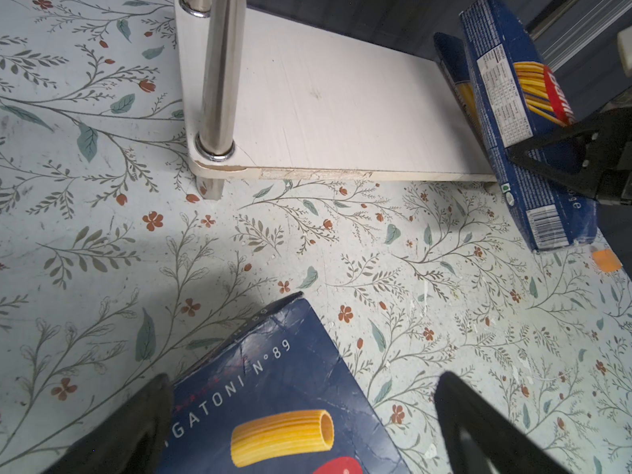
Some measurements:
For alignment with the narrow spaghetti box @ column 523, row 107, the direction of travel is right.
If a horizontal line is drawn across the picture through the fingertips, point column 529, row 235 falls above it.
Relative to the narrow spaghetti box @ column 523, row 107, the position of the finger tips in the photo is lower.
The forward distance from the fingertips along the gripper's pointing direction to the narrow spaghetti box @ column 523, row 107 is 0.235 m.
